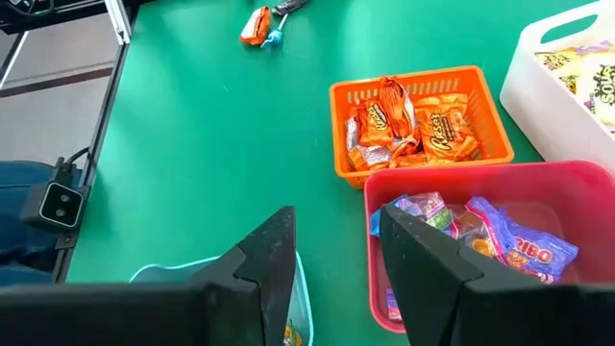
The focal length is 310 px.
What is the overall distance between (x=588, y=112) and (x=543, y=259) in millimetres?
124

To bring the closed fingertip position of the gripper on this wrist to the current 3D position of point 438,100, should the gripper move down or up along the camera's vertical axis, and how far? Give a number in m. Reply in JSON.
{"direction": "up", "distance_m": 0.092}

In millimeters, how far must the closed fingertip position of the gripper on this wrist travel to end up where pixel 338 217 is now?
219

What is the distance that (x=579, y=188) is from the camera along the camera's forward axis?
0.841 feet

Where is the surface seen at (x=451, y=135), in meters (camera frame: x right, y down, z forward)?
(0.141, -0.036, 0.303)

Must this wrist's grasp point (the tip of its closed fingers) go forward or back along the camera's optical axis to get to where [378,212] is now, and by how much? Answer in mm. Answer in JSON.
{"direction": "forward", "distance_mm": 170}

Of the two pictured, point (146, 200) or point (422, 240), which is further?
point (146, 200)

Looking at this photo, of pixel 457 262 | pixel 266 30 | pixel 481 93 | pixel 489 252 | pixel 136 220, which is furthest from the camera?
pixel 266 30

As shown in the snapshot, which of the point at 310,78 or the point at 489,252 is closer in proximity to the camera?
the point at 489,252

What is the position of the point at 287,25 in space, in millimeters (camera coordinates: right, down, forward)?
(-29, -228, 484)

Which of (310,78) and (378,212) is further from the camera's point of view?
(310,78)

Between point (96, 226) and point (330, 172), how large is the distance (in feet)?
0.929

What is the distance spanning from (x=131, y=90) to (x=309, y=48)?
278 millimetres

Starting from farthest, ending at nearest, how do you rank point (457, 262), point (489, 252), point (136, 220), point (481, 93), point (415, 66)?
point (415, 66) > point (136, 220) > point (481, 93) > point (489, 252) > point (457, 262)

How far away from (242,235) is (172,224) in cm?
8.7

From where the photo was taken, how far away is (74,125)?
4.769 ft

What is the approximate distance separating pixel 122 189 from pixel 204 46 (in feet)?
0.835

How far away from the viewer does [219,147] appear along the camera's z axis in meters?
0.394

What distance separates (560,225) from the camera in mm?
282

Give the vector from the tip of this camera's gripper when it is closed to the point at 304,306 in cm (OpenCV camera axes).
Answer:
(-1.3, 10.3, 17.4)

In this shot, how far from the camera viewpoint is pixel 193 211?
1.169 ft

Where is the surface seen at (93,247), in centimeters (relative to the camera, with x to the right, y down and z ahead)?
(-24.3, 8.6, 35.5)

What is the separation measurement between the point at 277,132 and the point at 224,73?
0.467ft

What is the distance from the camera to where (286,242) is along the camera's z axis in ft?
0.277

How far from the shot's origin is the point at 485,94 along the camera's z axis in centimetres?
29.6

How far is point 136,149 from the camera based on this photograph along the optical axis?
1.360ft

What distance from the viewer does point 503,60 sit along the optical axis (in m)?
0.383
